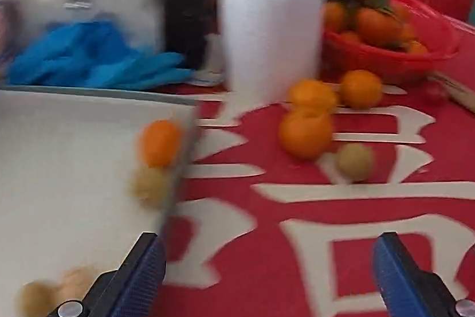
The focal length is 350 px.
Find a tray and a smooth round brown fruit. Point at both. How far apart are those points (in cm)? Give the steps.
Tray: pixel (26, 197), depth ≈ 21.0 cm
Smooth round brown fruit: pixel (354, 158), depth ≈ 22.8 cm
Offset across the image ≈ 23.4 cm
Depth offset = 22.8 - 21.0 = 1.8 cm
Distance = √(offset across the image² + depth offset²) = √(23.4² + 1.8²) = 23.5 cm
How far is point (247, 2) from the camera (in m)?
0.233
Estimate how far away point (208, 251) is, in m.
0.200
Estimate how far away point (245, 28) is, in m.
0.251
